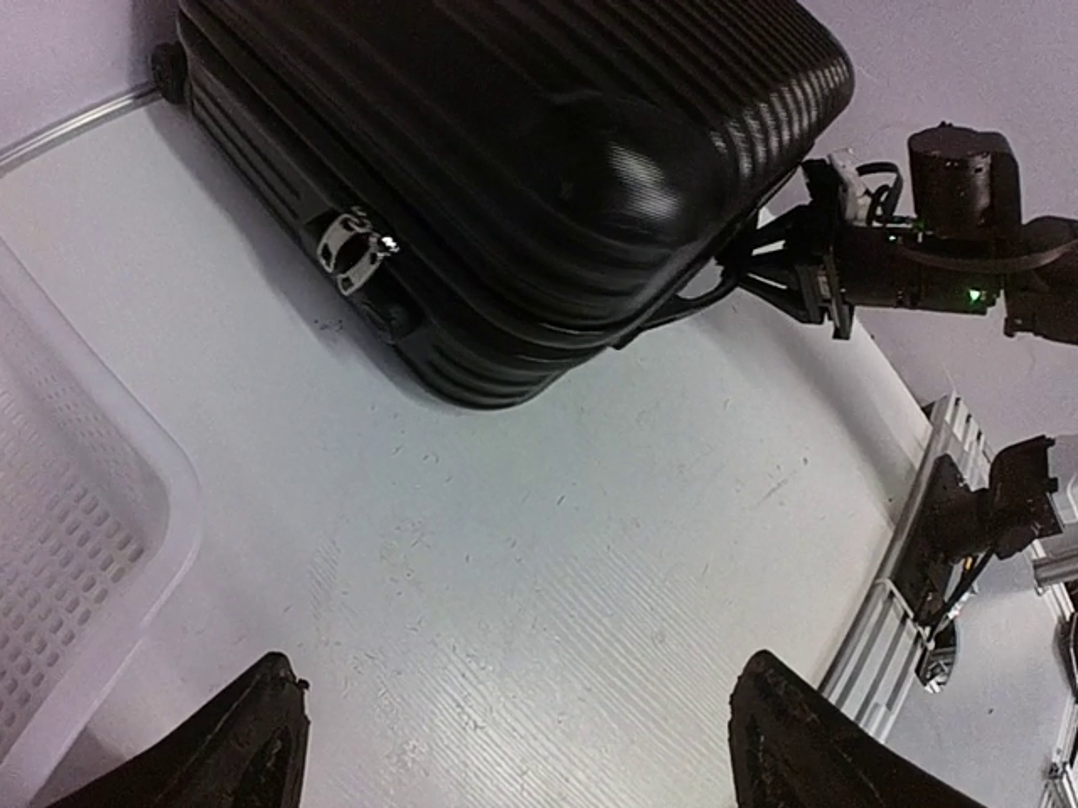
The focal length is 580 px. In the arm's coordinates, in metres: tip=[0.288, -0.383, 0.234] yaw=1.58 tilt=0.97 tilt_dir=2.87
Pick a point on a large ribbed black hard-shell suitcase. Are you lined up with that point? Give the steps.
Large ribbed black hard-shell suitcase: at (511, 175)
Where the gripper would land if lowered straight down: (369, 669)
Error right in the image ~ 0.007 m
Error up in the image ~ 0.157 m
Image right, in the arm's axes = (cos(yaw), sin(yaw)) = (cos(1.58), sin(1.58)) = (-0.009, 1.000)
Image up, in the arm's axes = (-sin(yaw), cos(yaw)) = (-1.000, -0.009)
Move = error right * image right + error up * image up = 0.007 * (-0.009, 1.000) + 0.157 * (-1.000, -0.009) = (-0.157, 0.006) m
Target = tip + move = (0.288, -0.383) + (-0.157, 0.006) = (0.131, -0.377) m
Distance to move = sqrt((-0.157)**2 + 0.006**2) = 0.157 m
Lined up (within 0.02 m)? 0.157 >= 0.02, so no
